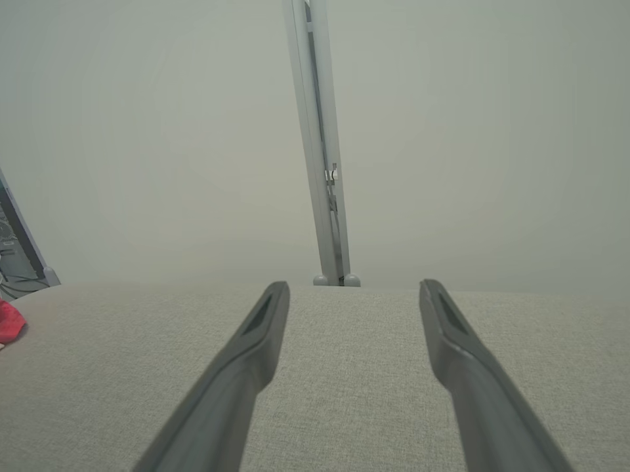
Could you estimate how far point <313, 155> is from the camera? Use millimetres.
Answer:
686 millimetres.
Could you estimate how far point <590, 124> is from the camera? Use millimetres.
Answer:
492 millimetres.
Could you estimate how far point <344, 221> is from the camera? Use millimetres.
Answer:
718 millimetres.
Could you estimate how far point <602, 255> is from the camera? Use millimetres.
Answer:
542 millimetres.
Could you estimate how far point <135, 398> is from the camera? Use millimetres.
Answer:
291 millimetres.
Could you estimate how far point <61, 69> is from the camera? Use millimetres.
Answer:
806 millimetres.
